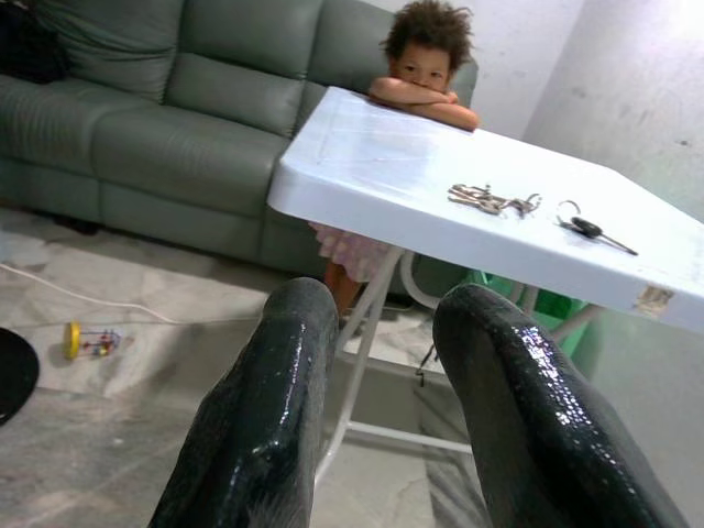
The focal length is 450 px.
> distance from camera to pixel 256,354, in mm? Just the number.
69
> What distance separates pixel 440,470 from pixel 53,351, in mm? Just the number.
953
> How far does pixel 256,354 sit from pixel 414,444, in mm? Just the number.
1129
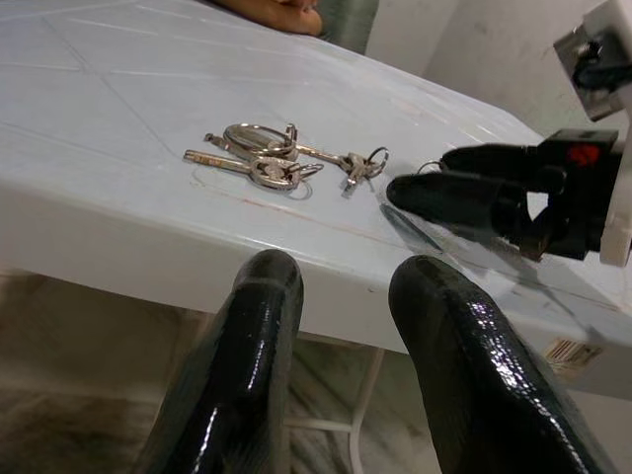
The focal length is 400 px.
> distance from camera to pixel 188,304, in mm? Just the number.
177
> What distance separates pixel 161,97 from pixel 331,445, in mm? Just the number.
843
> How far does pixel 504,331 sit from pixel 421,118, in mm? Just the number.
479
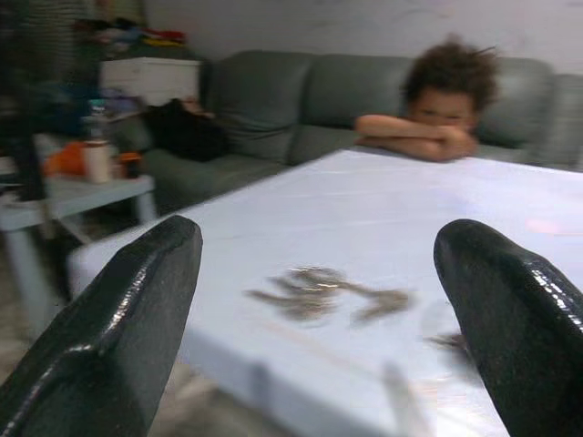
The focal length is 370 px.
> distance from camera to pixel 235,243, in mm? Just the number.
393
> What distance separates pixel 175,273 from pixel 457,59, in mm? Just the number.
903
> How far does pixel 253,403 sit from pixel 235,243, in mm? Just the number.
178
